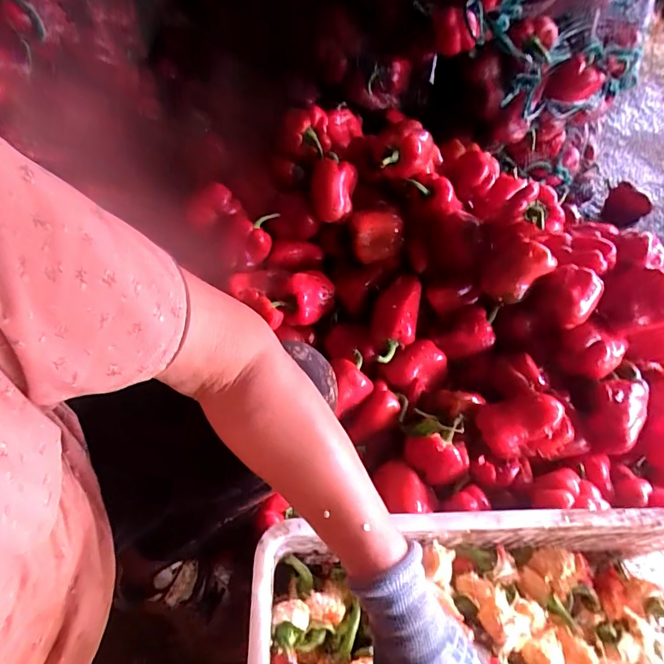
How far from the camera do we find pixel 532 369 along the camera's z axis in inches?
28.02

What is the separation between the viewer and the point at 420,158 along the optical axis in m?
0.763

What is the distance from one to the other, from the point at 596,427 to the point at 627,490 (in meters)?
0.093

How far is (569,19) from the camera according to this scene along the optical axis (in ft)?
3.019

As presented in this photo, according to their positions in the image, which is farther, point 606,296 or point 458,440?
point 606,296

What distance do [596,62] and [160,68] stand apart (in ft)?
2.984

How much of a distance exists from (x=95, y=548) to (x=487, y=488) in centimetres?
50.8

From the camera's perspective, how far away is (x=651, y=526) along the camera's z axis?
0.472m

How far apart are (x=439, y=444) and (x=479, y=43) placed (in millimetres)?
853

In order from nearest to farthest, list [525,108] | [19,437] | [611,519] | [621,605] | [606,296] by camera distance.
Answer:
[19,437]
[611,519]
[621,605]
[606,296]
[525,108]

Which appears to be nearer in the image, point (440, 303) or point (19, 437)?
point (19, 437)

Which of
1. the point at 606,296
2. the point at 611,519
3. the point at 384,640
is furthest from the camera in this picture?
the point at 606,296

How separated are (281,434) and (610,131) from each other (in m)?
1.906

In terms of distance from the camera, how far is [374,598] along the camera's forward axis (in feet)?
0.961

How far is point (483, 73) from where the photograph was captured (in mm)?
1092

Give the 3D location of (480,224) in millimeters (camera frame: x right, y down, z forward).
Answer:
(259, -186, 767)

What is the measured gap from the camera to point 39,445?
26.0 cm

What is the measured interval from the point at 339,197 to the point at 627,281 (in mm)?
496

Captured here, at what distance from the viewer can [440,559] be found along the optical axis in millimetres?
475

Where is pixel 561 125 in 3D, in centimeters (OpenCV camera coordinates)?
(52.3, -46.9, 100.1)

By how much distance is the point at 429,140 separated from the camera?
0.813m

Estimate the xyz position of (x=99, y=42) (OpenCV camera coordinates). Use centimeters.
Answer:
(-38.0, -47.4, 72.0)
